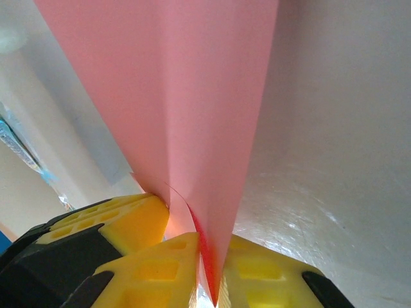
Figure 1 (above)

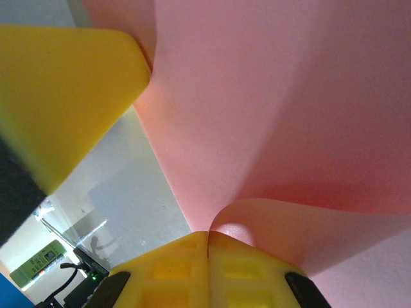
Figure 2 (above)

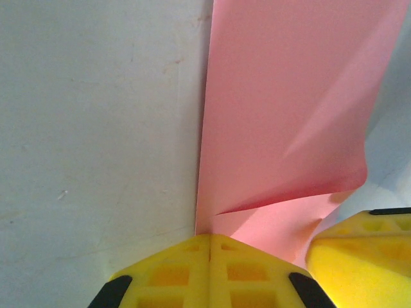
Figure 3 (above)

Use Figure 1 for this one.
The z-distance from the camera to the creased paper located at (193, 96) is 78 mm.
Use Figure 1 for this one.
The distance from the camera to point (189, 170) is 102 mm.
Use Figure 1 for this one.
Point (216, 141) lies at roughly 82 mm from the camera.
